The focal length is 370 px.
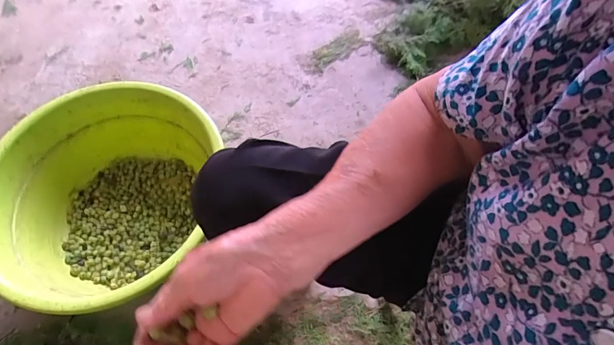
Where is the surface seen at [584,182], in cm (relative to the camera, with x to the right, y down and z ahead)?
(15.0, 0.6, 20.8)

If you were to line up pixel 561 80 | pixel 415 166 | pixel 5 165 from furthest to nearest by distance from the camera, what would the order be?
pixel 5 165, pixel 415 166, pixel 561 80

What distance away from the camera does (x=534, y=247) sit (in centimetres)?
23.0

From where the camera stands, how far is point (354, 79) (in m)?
1.000

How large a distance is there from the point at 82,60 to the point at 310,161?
0.976m

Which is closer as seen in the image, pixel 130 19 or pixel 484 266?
pixel 484 266

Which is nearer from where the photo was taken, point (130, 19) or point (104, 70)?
point (104, 70)

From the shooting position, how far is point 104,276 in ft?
2.391

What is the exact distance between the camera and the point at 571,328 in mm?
217

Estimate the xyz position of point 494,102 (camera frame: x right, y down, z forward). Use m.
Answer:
(0.128, -0.047, 0.264)

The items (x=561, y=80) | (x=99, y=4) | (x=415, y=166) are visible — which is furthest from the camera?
(x=99, y=4)

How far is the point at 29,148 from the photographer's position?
0.725m

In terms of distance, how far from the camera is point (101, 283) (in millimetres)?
722

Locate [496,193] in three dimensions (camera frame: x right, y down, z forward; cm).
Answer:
(13.1, 1.5, 26.3)

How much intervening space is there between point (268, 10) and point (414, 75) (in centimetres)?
49.1

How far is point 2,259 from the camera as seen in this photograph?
1.955 ft

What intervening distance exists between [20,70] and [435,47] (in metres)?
1.143

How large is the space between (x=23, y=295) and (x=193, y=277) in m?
0.478

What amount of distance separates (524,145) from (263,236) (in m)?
0.178

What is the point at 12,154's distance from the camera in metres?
0.704

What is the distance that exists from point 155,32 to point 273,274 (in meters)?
1.062

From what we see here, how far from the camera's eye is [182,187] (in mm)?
832

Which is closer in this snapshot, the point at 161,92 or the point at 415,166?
the point at 415,166
